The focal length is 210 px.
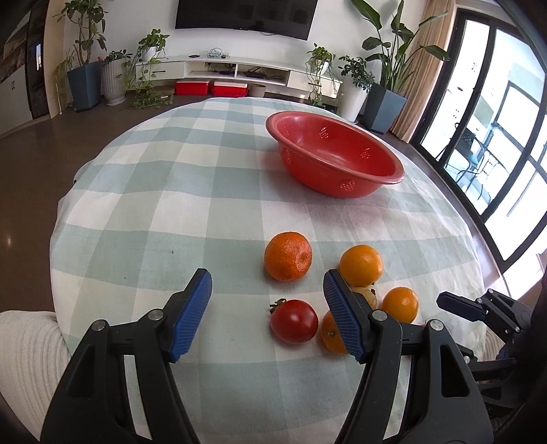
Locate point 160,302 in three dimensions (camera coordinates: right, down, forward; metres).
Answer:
(-0.079, 0.062, 0.135)

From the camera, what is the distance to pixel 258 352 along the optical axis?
126 mm

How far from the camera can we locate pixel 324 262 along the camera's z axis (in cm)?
19.1

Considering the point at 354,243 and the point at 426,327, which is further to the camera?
the point at 354,243

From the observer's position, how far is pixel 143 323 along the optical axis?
0.211 ft

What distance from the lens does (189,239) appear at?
0.583 ft

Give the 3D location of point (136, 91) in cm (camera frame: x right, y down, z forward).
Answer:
(-125.5, -124.0, 147.6)

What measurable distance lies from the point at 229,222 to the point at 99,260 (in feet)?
0.429

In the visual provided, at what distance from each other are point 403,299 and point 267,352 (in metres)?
0.117

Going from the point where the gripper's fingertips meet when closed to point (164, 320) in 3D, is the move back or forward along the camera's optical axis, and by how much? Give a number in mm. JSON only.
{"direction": "back", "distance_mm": 62}

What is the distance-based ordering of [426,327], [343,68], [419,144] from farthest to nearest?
[419,144] → [343,68] → [426,327]

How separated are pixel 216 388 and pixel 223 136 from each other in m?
0.325

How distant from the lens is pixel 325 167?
202 mm

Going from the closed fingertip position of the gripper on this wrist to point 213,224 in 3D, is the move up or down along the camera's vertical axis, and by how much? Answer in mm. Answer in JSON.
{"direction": "up", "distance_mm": 30}

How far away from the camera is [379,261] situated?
0.165 meters

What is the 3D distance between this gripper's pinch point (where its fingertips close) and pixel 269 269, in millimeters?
27

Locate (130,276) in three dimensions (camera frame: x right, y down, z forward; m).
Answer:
(-0.110, 0.046, 0.141)

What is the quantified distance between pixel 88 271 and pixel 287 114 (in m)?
0.318

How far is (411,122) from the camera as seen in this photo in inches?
75.34

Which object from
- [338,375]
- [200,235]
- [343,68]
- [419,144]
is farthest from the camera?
[419,144]

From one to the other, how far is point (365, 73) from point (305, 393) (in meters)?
2.396

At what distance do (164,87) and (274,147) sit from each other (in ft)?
7.101

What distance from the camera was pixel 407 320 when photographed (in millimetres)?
135

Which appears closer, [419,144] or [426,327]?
[426,327]

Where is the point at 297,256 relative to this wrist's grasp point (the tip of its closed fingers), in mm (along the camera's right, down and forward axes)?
(23, -7, 23)

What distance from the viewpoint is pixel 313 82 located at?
1.652 meters
